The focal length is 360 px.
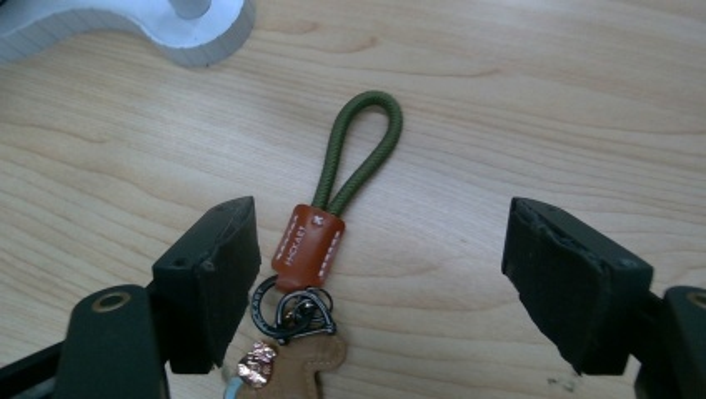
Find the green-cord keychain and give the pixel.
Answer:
(333, 225)

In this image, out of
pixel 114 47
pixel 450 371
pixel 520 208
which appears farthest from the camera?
pixel 114 47

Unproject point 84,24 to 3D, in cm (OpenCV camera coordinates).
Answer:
(-14.8, -9.8, 19.8)

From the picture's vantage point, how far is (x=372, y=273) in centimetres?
16.5

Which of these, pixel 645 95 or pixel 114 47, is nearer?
pixel 645 95

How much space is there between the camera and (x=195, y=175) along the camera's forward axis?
18.0cm

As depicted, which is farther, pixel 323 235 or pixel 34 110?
pixel 34 110

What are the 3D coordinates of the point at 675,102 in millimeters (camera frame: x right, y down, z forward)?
(156, -47, 173)

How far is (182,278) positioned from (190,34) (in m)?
0.16

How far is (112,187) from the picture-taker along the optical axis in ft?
0.60

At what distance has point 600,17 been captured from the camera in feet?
0.60

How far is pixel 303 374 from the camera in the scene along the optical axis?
0.505 ft

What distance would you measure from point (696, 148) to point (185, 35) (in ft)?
0.83

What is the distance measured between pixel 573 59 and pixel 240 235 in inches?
7.32

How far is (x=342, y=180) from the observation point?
175 mm

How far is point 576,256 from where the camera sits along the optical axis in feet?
0.23

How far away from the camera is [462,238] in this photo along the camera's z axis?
16.6 cm

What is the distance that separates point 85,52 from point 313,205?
160 millimetres

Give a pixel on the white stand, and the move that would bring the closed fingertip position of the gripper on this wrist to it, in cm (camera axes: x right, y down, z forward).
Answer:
[125, 25], offset (-13.3, -10.4, 8.4)
